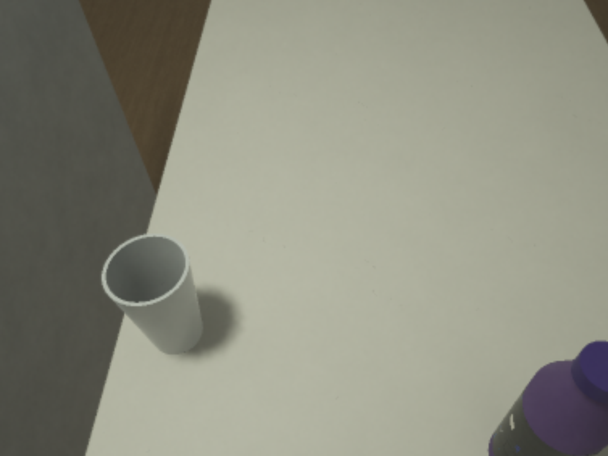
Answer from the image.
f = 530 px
1. Identify whichever of the bottle near column 563, row 418 and the surface at column 181, row 190 lies farther from the camera.
the surface at column 181, row 190
2. Would you say the surface at column 141, row 410 is behind the surface at column 228, row 42, depth-wise, from the camera's view? Reply YES or NO.
NO
3. Is the gap between the camera and the cup near column 150, row 279 smaller than 20 cm? Reply YES or NO.
NO
